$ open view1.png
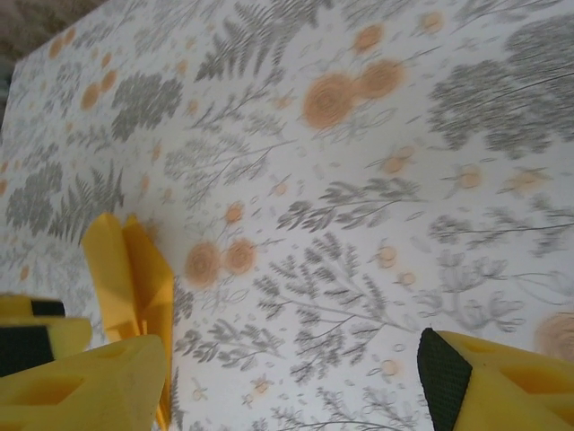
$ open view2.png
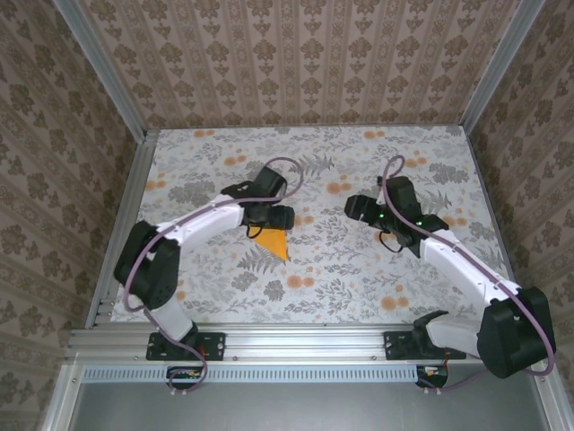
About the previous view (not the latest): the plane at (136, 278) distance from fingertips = 11.2 in
